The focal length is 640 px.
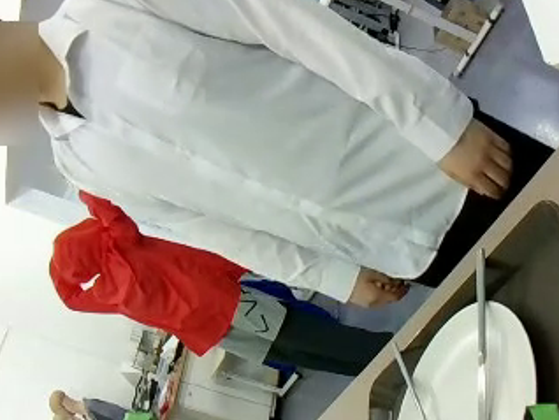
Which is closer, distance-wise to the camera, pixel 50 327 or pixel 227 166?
pixel 227 166

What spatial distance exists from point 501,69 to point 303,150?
2375 mm

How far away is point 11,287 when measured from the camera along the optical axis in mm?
4950

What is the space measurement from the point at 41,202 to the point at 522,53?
12.148ft

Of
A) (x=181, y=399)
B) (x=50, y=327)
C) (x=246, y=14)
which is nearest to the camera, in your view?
(x=246, y=14)

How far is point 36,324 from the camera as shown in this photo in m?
5.05

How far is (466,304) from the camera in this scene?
0.66 metres

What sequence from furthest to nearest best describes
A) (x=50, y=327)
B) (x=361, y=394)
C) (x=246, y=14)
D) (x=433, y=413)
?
(x=50, y=327) → (x=361, y=394) → (x=246, y=14) → (x=433, y=413)

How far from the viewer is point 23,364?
478.2 centimetres

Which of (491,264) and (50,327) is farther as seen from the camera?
(50,327)

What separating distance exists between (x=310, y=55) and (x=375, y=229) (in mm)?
259

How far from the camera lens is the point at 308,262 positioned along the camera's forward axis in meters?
0.94

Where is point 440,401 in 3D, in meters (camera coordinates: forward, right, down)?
(0.629, 0.166, 0.200)

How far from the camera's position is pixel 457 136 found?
0.69 meters

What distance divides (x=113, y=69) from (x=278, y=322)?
1.99 meters

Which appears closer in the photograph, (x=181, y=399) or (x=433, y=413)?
(x=433, y=413)

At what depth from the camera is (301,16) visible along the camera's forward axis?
2.335 ft

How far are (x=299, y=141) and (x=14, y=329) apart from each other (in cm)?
483.9

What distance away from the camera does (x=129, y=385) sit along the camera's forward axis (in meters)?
5.02

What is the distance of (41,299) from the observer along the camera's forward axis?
16.385 feet

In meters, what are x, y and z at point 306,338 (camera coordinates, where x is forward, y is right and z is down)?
(2.736, 0.114, 0.558)

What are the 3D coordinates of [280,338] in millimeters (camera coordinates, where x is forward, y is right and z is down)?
(2669, -1, 543)

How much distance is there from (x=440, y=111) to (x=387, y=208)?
0.18 meters
